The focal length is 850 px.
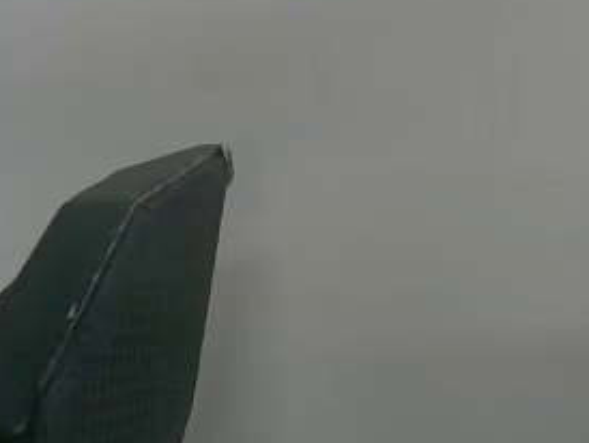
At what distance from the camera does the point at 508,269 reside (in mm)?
101

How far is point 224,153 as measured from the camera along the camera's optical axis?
9.5 centimetres

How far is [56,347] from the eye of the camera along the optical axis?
65 mm

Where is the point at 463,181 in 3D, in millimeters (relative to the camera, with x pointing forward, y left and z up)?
(106, -21, 5)

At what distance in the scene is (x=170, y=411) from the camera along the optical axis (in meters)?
0.083

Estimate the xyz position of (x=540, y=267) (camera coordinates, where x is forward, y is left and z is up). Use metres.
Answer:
(0.101, -0.030, -0.006)

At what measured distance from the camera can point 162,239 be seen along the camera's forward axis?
3.24 inches

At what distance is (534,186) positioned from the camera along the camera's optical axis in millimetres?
104

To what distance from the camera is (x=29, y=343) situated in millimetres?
66

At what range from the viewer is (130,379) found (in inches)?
2.93

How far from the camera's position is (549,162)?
105mm
